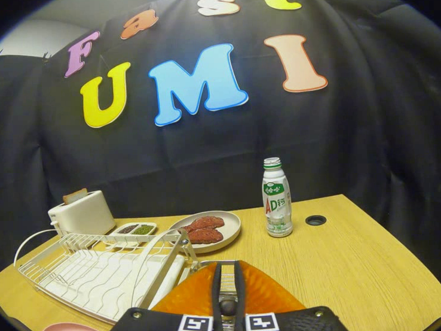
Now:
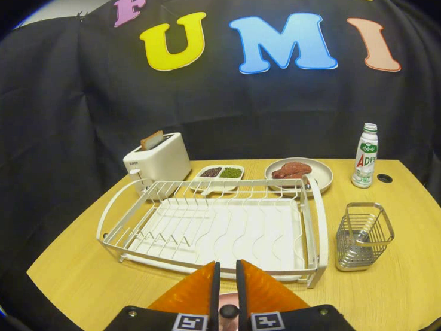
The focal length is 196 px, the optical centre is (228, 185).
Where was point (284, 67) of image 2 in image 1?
[194, 112]
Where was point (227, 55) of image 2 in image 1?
[146, 107]
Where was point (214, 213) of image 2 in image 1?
[106, 265]
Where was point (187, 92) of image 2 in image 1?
[113, 148]
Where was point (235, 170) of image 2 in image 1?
[149, 227]
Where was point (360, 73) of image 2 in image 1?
[278, 103]
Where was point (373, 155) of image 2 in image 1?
[280, 196]
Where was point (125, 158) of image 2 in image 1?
[49, 211]
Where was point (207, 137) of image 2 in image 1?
[130, 195]
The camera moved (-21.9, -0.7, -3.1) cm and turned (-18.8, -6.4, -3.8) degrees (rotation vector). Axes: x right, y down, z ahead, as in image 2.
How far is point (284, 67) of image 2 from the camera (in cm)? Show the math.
Same point in image 1: (194, 112)
Lens distortion: too large to triangulate
Depth ≈ 53.8 cm
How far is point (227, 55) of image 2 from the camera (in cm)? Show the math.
Same point in image 1: (146, 107)
Lens distortion: too large to triangulate
Depth ≈ 56.2 cm
